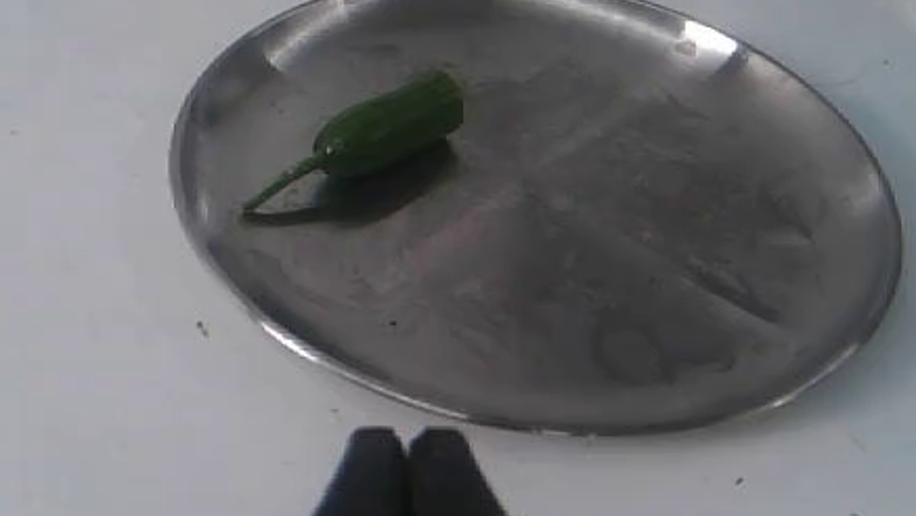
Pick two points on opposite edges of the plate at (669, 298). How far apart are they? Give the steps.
Real span ≈ 25.2 cm
Edge pixels: (170, 167), (900, 240)
Span in pixels = √((900 − 170)² + (240 − 167)²) = 734 px
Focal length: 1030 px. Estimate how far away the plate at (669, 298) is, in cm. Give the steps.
Distance from the camera = focal length × real span / span in pixels = 1030 × 25.2 / 734 = 35.4 cm
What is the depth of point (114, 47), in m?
0.438
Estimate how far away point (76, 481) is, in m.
0.267
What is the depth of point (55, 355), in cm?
30.0
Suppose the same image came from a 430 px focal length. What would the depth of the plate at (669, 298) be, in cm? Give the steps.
Distance from the camera = focal length × real span / span in pixels = 430 × 25.2 / 734 = 14.8 cm
